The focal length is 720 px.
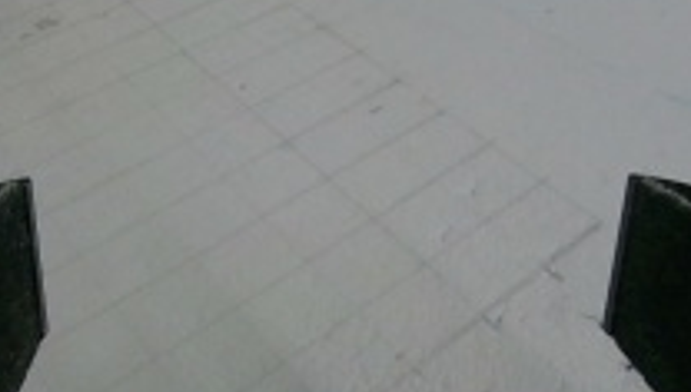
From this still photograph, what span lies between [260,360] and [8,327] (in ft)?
0.302

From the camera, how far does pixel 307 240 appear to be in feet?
0.650

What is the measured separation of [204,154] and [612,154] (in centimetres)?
12.3

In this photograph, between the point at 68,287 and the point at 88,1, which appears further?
the point at 88,1

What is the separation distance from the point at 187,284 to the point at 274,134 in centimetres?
6.1

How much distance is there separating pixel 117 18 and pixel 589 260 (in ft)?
0.596

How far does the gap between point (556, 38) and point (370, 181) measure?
99 mm

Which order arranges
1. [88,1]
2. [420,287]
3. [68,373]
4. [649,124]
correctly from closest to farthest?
[68,373] → [420,287] → [649,124] → [88,1]

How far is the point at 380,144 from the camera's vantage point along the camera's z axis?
0.225 metres

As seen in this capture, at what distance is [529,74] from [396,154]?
0.202 ft

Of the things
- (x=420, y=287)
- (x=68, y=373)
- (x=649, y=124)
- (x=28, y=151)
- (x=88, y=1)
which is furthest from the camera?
(x=88, y=1)

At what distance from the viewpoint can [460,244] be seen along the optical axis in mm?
201

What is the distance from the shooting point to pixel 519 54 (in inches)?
10.19

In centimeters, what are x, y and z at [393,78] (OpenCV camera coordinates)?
(1.5, -4.0, 24.7)

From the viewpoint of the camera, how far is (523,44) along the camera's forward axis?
10.35 inches

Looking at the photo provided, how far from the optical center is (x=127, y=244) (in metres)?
0.192

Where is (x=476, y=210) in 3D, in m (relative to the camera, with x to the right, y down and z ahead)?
(0.036, 0.004, 0.210)

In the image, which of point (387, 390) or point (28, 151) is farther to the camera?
point (28, 151)

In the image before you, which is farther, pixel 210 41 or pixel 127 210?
pixel 210 41

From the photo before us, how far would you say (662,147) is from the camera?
232 mm

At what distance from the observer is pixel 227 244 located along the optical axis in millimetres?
195

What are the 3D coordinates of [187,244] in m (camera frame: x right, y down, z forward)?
(-0.043, 0.013, 0.194)

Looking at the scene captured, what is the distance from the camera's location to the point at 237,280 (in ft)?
0.615
